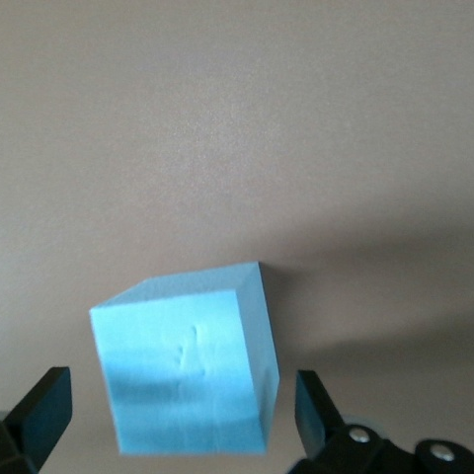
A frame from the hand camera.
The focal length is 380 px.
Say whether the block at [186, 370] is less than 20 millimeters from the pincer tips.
no
